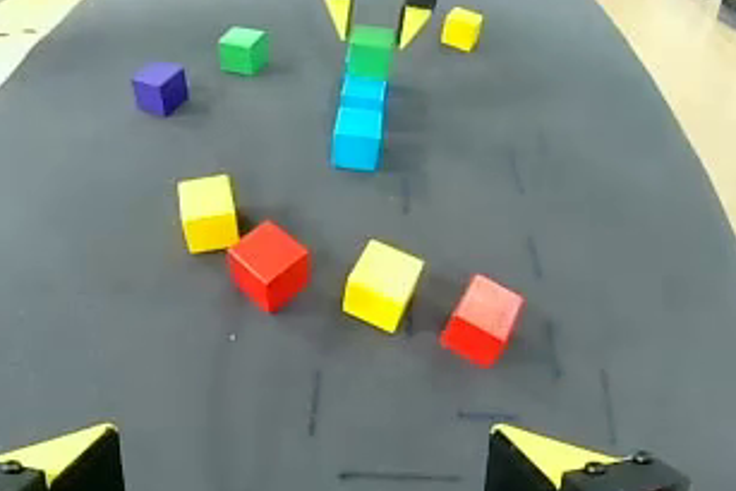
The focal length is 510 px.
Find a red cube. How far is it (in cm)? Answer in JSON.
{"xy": [480, 326], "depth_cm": 23.3}
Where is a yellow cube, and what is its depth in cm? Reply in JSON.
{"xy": [384, 279], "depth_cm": 24.7}
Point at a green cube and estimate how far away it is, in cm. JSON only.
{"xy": [245, 46], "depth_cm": 38.2}
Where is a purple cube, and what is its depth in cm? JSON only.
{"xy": [159, 87], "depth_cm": 34.4}
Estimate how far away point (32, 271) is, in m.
0.275
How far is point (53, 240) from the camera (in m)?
0.290
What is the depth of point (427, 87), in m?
0.403
